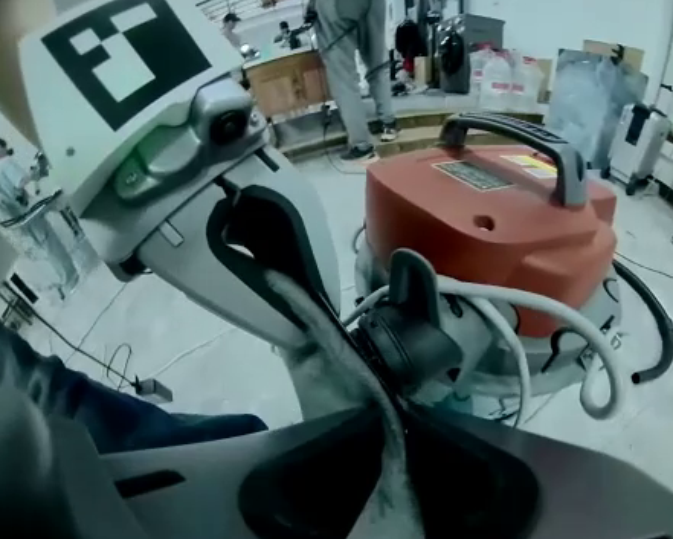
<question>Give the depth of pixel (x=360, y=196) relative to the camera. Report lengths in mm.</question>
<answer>1129 mm</answer>
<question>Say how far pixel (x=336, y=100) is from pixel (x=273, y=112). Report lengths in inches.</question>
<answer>19.1 in</answer>
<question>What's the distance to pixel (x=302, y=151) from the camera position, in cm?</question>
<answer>168.9 cm</answer>
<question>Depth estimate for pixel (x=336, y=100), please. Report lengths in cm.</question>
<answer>121.1 cm</answer>
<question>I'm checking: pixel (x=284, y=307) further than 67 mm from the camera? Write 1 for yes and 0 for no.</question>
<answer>1</answer>
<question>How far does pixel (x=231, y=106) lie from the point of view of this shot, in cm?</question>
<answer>9.5 cm</answer>
